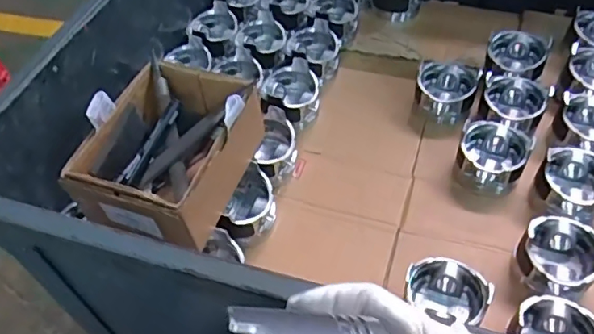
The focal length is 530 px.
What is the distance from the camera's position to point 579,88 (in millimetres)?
756

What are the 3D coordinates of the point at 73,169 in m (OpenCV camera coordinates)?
(-0.238, 0.003, 0.562)

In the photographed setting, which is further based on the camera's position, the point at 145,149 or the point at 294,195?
the point at 294,195

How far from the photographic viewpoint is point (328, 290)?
0.30 meters

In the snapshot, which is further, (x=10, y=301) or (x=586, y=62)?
(x=10, y=301)

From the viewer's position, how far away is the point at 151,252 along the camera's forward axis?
436 mm

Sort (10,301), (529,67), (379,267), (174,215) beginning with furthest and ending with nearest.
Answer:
1. (10,301)
2. (529,67)
3. (379,267)
4. (174,215)

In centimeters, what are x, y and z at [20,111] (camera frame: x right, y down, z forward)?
(-29.9, -6.0, 57.2)

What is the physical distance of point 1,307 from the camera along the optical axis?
1.17 m

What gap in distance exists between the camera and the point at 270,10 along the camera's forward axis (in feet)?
2.83

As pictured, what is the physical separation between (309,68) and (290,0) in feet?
0.70

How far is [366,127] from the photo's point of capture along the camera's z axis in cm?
79.6

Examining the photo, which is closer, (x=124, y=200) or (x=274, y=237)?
(x=124, y=200)

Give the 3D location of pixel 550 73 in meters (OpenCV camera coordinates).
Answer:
(0.421, -0.156, 0.876)

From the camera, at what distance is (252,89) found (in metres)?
0.64

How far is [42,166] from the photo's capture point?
2.058 feet

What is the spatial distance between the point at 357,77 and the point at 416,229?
0.31m

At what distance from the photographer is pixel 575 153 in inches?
26.90

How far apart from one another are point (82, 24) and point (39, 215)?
28.9 cm

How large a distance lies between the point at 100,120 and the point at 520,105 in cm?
58.0

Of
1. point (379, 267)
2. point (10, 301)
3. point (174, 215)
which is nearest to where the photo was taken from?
point (174, 215)

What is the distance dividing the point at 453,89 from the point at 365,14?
240 millimetres

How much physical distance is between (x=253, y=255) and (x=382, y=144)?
0.25m
